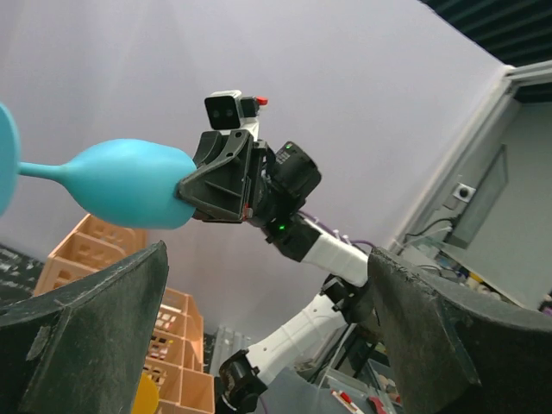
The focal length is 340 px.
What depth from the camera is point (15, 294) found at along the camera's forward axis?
2.266 ft

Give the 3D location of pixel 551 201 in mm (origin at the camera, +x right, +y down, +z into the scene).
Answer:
(2391, -68, 2833)

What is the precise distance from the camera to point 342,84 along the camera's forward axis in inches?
30.63

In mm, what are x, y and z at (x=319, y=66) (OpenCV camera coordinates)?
(113, -323, 764)

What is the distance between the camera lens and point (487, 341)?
6.5 cm

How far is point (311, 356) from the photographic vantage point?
3.111 feet

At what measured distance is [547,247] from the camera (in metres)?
2.71

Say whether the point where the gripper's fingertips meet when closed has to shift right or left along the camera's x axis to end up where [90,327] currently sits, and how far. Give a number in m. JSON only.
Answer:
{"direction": "left", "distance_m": 0.044}

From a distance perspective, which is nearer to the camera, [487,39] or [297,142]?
[297,142]

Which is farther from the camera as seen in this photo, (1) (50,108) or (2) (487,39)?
(2) (487,39)

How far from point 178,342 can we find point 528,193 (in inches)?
137.86

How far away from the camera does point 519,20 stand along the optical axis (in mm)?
2537

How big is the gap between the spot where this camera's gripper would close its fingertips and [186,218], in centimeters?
17.9

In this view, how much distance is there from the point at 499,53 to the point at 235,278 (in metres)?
3.51

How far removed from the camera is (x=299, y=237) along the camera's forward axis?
47.2cm

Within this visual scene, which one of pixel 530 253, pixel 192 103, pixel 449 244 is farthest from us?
pixel 530 253

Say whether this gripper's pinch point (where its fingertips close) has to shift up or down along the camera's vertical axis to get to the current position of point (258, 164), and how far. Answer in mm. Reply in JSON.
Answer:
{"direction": "up", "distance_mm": 69}

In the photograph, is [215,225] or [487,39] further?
[487,39]

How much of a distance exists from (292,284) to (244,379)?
0.35 metres

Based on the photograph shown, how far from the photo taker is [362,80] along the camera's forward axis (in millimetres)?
780

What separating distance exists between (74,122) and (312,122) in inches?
21.78

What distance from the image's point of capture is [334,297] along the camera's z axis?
636 millimetres

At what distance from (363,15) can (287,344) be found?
0.71 metres

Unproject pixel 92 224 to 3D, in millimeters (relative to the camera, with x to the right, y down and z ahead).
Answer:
(-361, 31, 684)

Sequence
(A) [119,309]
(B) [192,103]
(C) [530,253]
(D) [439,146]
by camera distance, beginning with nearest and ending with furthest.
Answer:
(A) [119,309]
(B) [192,103]
(D) [439,146]
(C) [530,253]

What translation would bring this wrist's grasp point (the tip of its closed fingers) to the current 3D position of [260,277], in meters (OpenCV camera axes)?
(-0.022, 0.163, 0.760)

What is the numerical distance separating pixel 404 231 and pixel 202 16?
70.2cm
